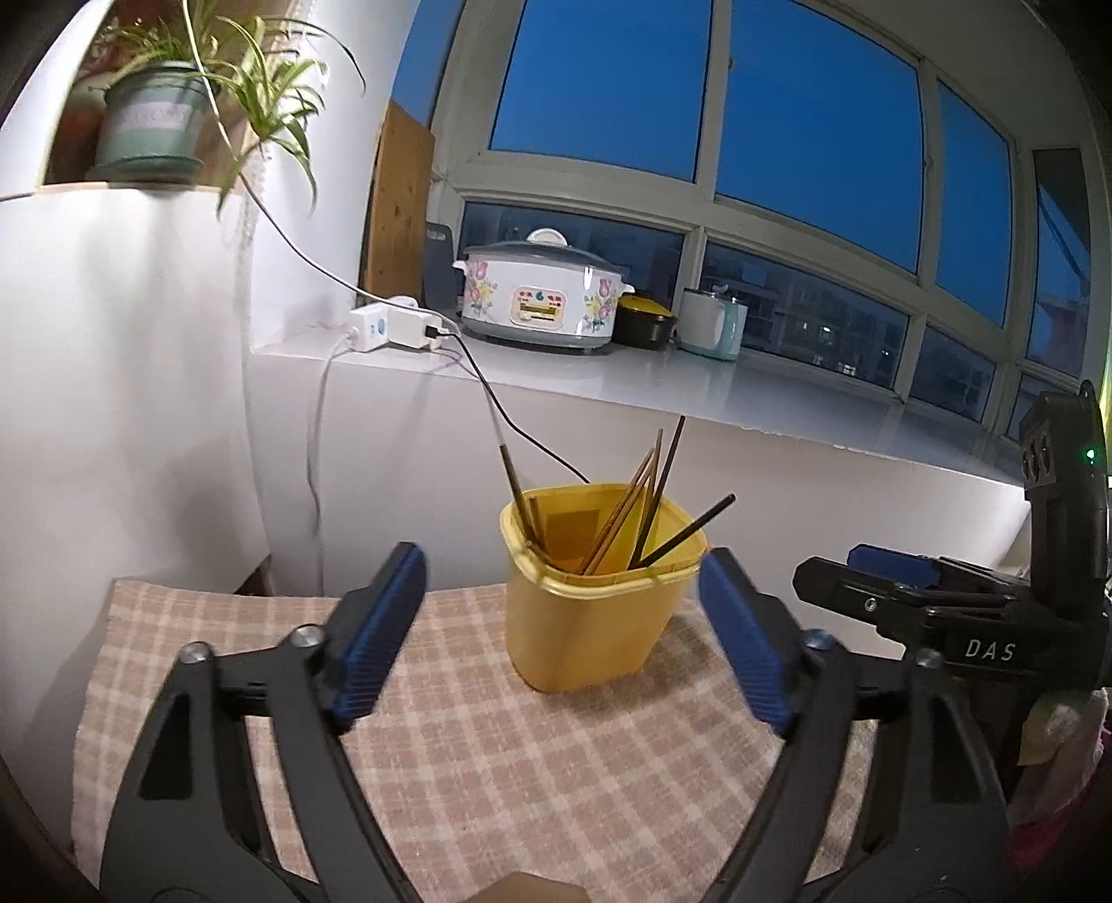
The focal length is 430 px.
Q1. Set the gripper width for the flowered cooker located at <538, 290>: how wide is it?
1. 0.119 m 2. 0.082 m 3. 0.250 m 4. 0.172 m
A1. 3.

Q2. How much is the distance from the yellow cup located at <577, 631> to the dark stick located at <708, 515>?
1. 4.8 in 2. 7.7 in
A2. 1.

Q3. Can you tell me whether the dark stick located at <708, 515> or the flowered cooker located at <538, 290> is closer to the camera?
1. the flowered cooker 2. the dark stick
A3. 2.

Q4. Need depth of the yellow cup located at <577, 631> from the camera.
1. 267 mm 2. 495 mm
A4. 1.

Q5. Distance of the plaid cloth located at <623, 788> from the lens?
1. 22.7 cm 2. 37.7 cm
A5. 1.

